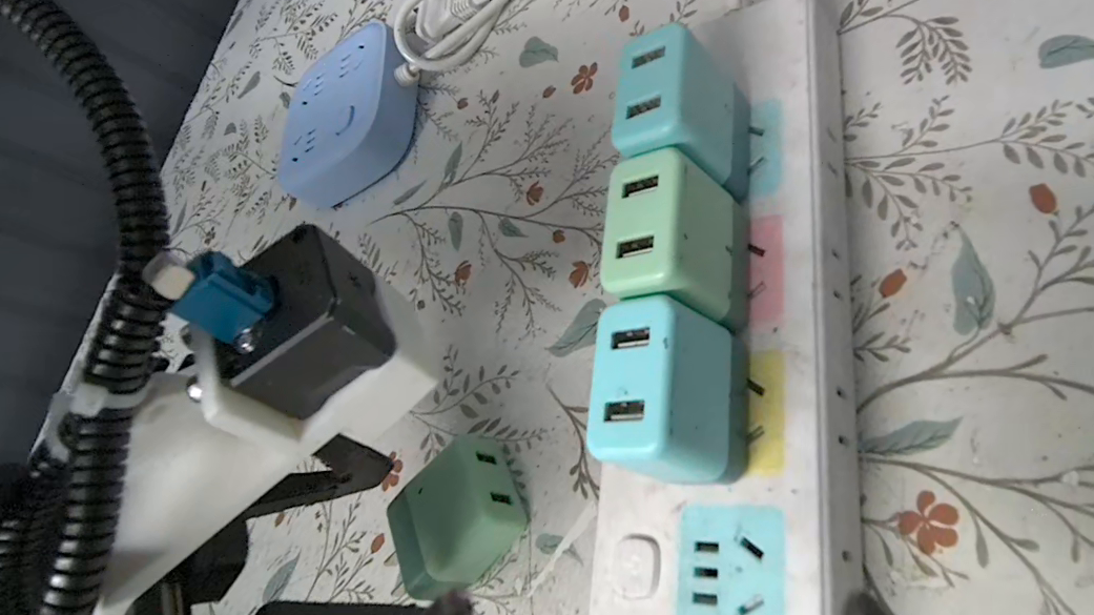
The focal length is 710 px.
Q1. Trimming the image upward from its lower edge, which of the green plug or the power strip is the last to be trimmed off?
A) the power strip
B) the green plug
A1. A

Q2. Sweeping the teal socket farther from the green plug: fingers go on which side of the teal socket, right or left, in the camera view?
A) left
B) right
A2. A

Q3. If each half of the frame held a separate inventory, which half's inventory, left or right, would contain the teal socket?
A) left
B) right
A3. B

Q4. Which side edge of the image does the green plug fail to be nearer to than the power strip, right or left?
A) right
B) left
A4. A

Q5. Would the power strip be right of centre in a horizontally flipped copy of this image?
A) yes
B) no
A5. B

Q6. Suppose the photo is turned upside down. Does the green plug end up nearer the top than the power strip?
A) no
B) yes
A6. B

